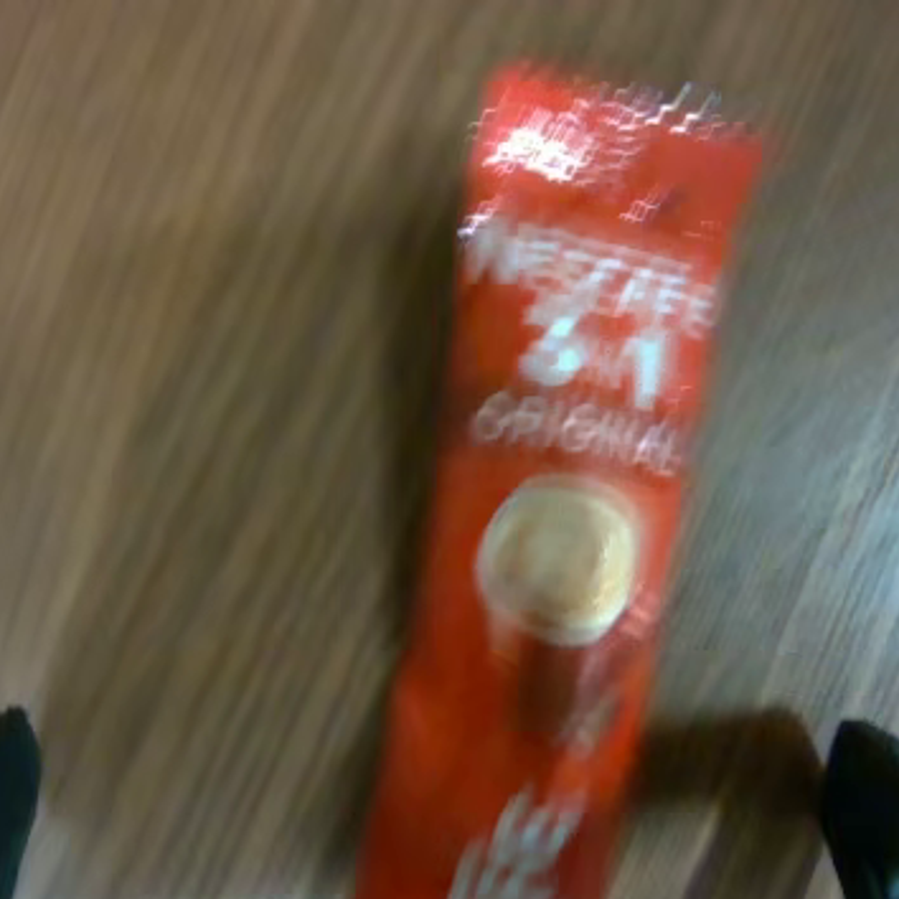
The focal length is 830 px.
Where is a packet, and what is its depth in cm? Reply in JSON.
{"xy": [608, 186], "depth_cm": 9.2}
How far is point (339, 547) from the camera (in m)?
0.104
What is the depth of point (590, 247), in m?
0.091
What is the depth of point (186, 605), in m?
0.103
